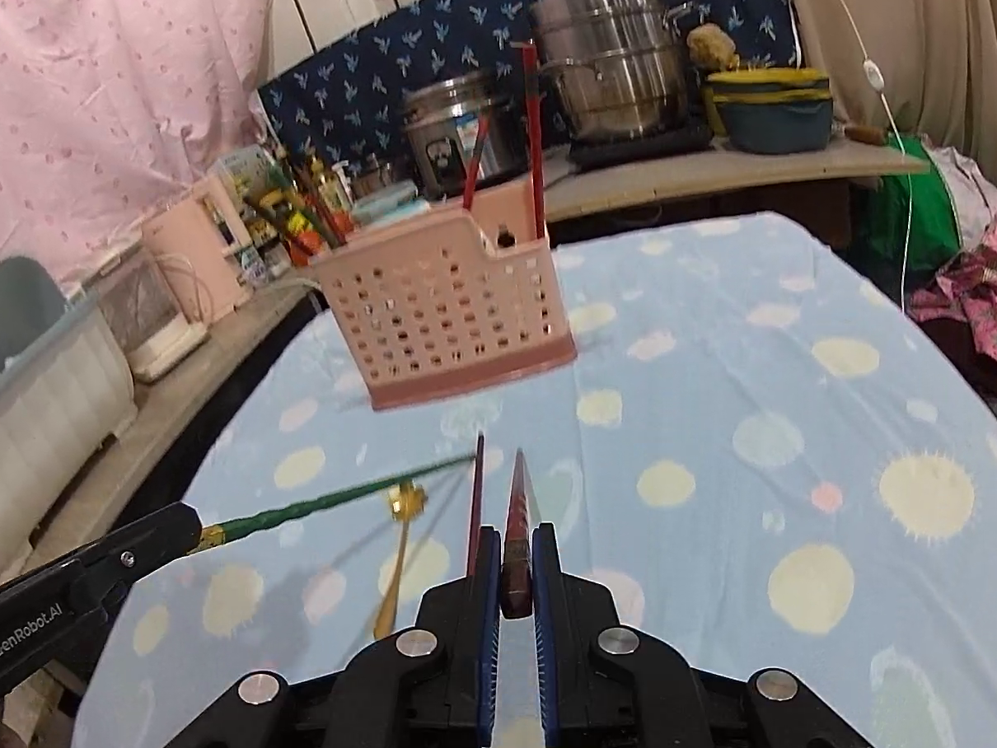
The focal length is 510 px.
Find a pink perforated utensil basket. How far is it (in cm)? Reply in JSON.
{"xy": [439, 310], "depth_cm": 39.3}
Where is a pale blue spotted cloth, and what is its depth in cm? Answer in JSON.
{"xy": [755, 452], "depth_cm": 28.3}
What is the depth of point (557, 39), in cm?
76.1
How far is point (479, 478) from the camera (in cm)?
33.8
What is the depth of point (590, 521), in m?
0.284
